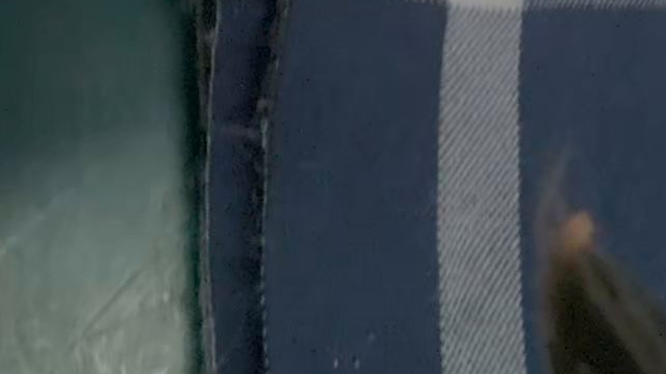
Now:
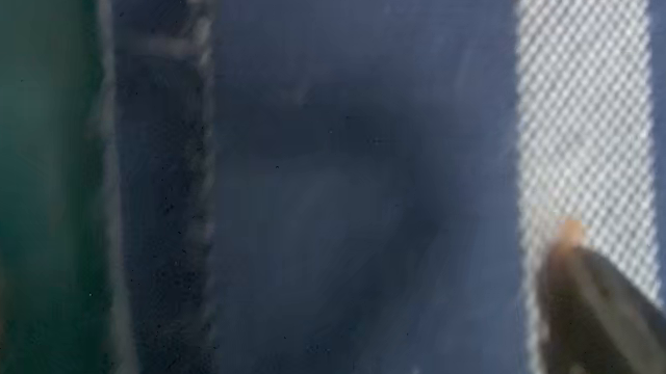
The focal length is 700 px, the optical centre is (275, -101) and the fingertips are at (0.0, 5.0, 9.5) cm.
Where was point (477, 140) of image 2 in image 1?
[414, 196]
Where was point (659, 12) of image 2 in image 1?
[525, 123]
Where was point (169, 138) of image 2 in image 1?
[242, 187]
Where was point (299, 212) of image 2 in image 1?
[314, 235]
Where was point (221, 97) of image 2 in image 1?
[272, 164]
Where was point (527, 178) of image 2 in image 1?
[441, 223]
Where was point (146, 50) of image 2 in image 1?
[231, 133]
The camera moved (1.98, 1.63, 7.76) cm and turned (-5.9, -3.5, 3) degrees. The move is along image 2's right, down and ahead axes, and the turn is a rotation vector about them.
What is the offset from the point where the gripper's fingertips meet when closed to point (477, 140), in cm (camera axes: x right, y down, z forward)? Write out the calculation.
Same point in image 1: (414, 196)
Lens distortion: small, but non-square pixels can throw off triangulation
Estimated depth: about 11.1 cm
Right of the camera: about 3.2 cm
Down from the camera: about 3.6 cm
Offset = (right, down, depth) - fingertips = (3.2, 3.6, 11.1) - (0.0, 5.0, 9.5) = (3.2, -1.4, 1.6) cm
Would the fingertips close on that exact spot? no
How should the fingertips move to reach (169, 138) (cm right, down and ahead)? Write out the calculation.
Same point in image 1: (242, 187)
Lens distortion: small
Corrected for the turn = (242, 187) rotated by (5.9, 3.5, -3) degrees = (298, 106)
Disparity in x = 298 - 169 = 129 px
Pixels from centre = 298 - 275 = 23 px
Depth = (focal length * move right - pixels from centre * move ahead) / disparity = (700 * 1.98 - 23 * 7.76) / 129 = (1386 - 178.48) / 129 = 1207.52 / 129 = 9.4 cm
Right of the camera: about -1.4 cm
Down from the camera: about 3.0 cm
Offset = (right, down, depth) - fingertips = (-1.4, 3.0, 9.4) - (0.0, 5.0, 9.5) = (-1.4, -2.0, -0.1) cm
Would the fingertips close on that exact spot? no
